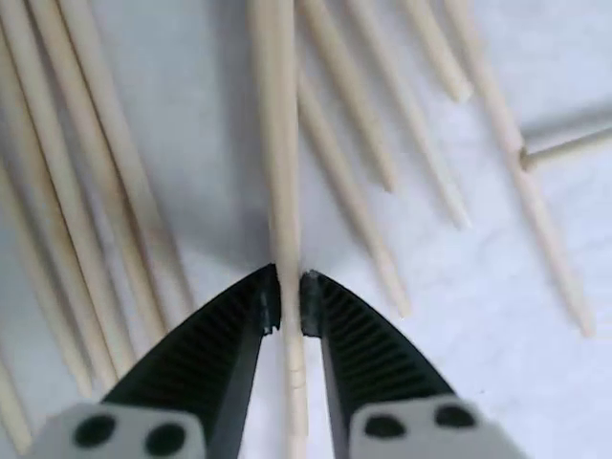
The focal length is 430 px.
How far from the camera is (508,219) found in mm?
123

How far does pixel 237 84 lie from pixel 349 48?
2.9cm

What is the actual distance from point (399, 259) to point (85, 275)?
88 millimetres

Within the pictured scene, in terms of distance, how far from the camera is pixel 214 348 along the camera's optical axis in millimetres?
96

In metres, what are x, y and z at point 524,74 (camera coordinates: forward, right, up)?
(0.110, 0.053, 0.040)

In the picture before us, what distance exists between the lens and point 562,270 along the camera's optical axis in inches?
5.13

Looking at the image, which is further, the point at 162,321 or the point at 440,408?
the point at 162,321

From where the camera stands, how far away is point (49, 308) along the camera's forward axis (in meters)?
0.121

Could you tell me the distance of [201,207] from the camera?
0.116 metres

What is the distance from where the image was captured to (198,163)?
112 mm

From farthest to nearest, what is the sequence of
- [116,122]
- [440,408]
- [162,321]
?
[162,321] → [116,122] → [440,408]

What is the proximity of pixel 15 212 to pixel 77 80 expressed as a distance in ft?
0.127

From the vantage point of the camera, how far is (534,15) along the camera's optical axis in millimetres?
106

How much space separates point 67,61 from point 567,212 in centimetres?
13.6

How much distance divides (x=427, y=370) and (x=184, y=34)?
0.093 meters

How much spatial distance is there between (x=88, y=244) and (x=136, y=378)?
46 millimetres

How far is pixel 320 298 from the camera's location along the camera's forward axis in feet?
0.375

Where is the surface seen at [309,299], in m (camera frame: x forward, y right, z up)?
(0.117, -0.002, -0.019)

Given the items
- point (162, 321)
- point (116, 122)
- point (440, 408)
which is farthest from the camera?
point (162, 321)

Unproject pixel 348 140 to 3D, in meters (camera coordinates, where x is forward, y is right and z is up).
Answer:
(0.112, 0.009, 0.023)

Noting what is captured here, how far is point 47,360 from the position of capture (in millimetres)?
127

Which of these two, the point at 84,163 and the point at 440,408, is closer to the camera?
the point at 440,408
